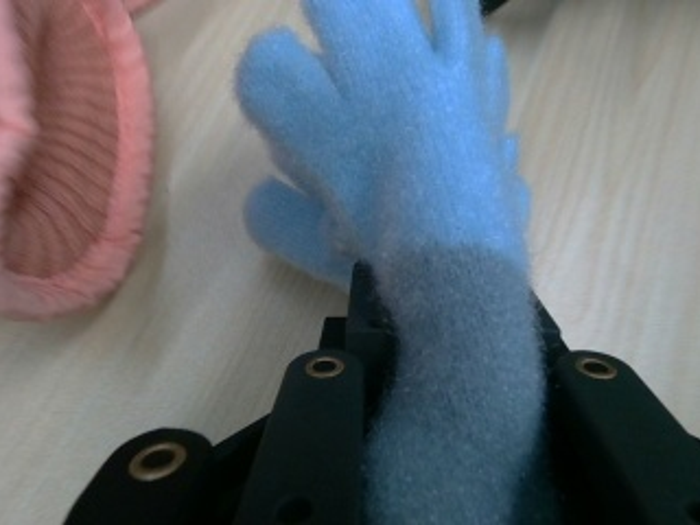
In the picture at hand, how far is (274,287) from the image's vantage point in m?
0.141

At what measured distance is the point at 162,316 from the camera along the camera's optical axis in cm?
13.5

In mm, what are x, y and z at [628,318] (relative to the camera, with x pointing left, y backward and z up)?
(-91, -147, -18)

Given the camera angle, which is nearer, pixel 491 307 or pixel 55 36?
pixel 491 307

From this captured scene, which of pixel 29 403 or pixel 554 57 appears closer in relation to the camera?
pixel 29 403

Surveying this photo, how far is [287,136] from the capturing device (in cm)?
10.0

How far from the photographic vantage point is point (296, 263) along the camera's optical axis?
0.378ft

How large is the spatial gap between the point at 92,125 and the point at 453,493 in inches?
5.00

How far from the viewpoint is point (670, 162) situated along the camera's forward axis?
0.170 m

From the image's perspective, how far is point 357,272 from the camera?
0.316 feet

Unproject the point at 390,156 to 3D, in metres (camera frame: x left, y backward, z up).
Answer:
(-0.008, -0.091, 0.020)

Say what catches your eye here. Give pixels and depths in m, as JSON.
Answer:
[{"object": "blue glove", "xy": [418, 187], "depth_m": 0.085}]

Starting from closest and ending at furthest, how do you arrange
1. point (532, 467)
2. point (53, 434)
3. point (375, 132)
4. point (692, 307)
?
point (532, 467)
point (375, 132)
point (53, 434)
point (692, 307)

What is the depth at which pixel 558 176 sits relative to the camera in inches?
6.45

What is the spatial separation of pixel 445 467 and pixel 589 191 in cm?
13.1

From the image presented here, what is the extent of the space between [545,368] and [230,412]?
85mm

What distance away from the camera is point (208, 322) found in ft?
0.446

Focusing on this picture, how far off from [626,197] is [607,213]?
0.012 m
